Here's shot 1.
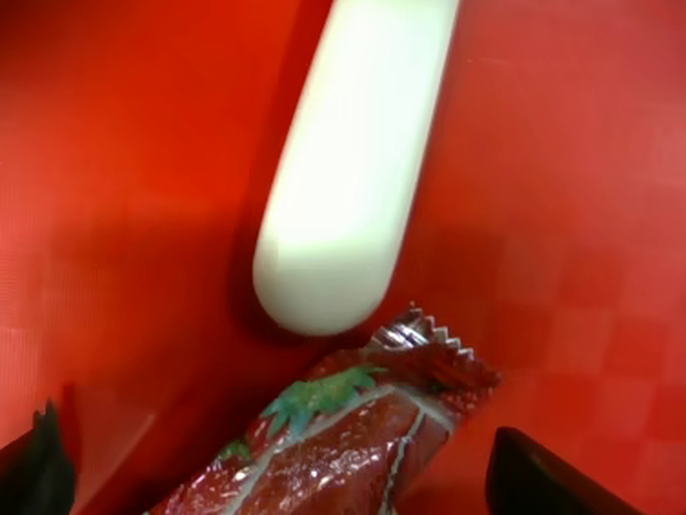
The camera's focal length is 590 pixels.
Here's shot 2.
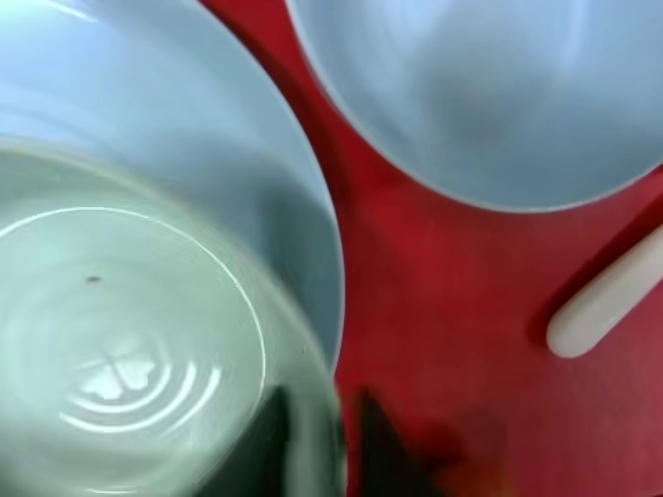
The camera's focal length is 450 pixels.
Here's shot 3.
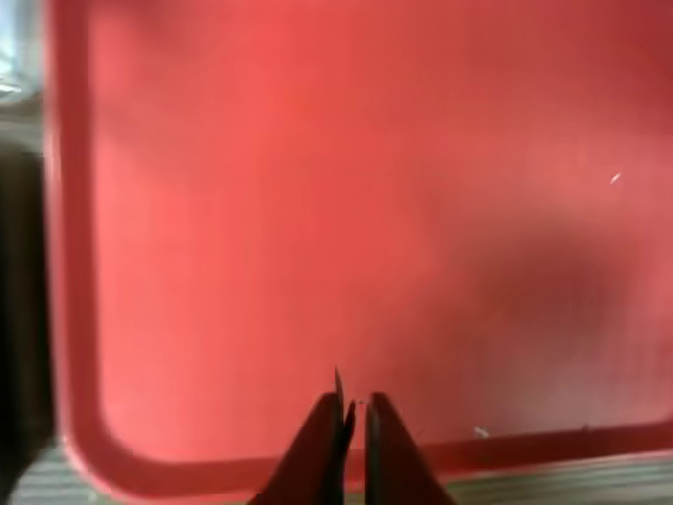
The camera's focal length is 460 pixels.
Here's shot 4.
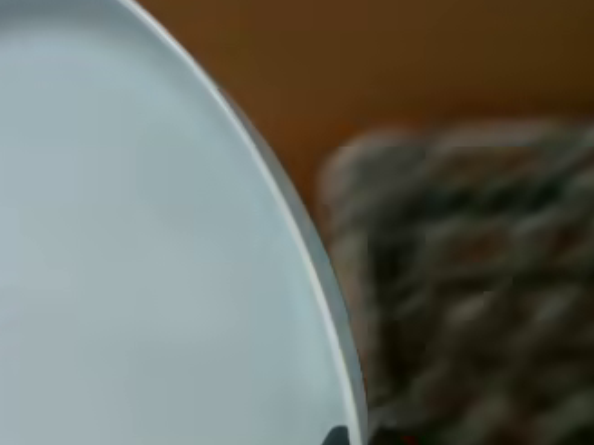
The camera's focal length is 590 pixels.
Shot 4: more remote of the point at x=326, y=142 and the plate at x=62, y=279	the point at x=326, y=142
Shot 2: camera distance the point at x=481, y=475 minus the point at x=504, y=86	2.7cm
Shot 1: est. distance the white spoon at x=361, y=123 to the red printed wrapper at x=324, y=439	4.8cm
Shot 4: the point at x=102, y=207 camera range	14.1cm
